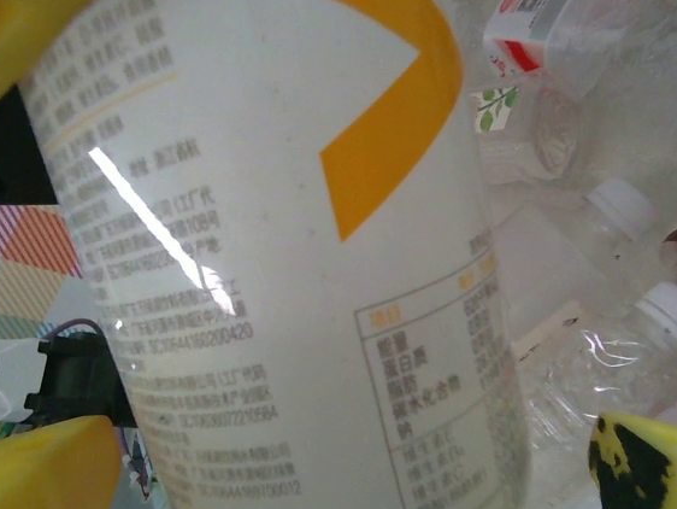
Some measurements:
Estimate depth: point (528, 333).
23.2 centimeters
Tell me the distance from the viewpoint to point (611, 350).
24.0 centimeters
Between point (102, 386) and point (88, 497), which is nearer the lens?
Point (88, 497)
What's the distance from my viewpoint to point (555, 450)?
24.4 centimeters
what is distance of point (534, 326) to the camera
22.9 centimeters
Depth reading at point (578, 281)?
21.9 centimeters
